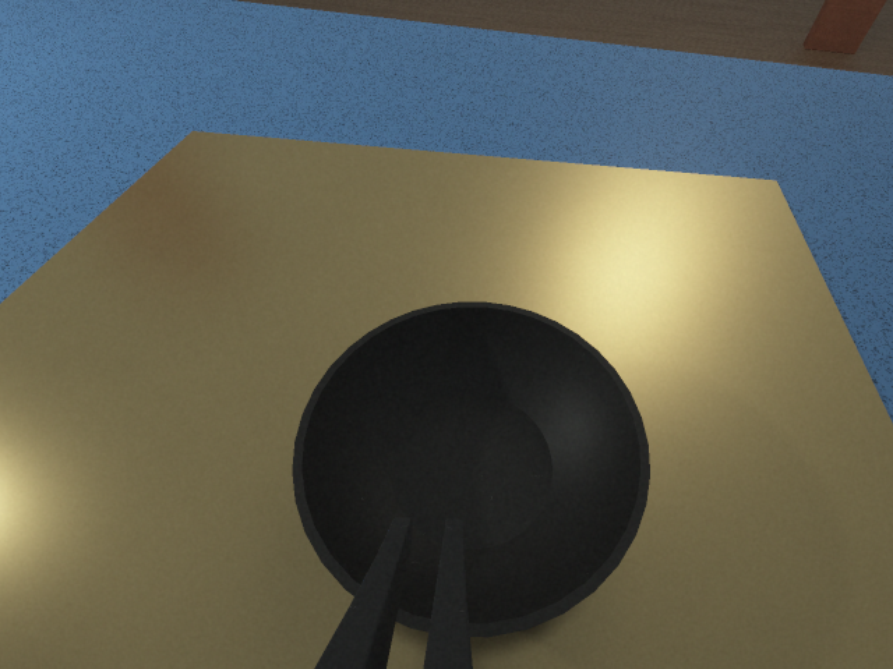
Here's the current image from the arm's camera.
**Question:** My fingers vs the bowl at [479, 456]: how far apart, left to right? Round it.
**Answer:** 1 centimetre right

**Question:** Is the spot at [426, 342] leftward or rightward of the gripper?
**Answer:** left

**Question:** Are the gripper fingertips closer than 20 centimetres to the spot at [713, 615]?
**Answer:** yes

